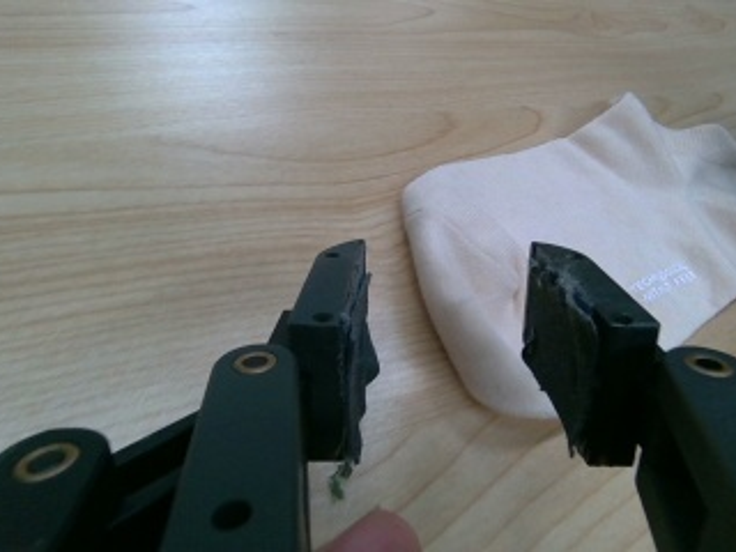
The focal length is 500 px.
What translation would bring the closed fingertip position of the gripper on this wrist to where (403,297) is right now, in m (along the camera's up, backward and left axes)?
(0.002, -0.019, 0.007)

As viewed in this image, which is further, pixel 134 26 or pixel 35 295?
pixel 134 26

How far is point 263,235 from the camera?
130mm

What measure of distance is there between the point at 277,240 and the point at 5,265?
5.7cm

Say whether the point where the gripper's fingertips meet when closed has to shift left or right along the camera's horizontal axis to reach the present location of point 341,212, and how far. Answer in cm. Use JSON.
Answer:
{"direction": "left", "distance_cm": 2.4}

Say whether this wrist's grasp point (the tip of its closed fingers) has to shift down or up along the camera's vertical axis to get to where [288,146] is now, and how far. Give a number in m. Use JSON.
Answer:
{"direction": "up", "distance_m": 0.046}

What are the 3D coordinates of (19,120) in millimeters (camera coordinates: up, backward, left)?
(38, -127, 85)

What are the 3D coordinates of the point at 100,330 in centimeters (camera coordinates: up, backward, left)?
(-1.1, -10.7, 5.6)

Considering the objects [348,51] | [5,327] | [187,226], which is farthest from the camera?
[348,51]

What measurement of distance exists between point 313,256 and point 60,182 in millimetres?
62

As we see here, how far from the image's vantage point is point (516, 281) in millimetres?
135

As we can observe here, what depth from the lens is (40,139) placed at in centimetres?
12.6

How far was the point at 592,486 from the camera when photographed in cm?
11.9

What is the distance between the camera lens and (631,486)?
0.398 feet

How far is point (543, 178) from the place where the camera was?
0.170m

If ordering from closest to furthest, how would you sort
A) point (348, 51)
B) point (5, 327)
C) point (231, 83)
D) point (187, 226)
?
point (5, 327), point (187, 226), point (231, 83), point (348, 51)

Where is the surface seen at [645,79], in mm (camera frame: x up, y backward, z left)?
(96, -235, -136)

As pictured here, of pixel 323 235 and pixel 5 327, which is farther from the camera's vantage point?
pixel 323 235

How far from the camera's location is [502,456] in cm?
11.6

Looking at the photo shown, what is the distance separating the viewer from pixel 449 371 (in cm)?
12.4

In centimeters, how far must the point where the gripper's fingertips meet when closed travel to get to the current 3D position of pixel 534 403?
3.3

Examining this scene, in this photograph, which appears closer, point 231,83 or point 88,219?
point 88,219

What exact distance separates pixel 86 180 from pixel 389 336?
0.271 ft

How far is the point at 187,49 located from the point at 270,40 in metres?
0.028

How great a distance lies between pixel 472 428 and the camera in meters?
0.118

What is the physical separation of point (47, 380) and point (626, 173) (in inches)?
7.42
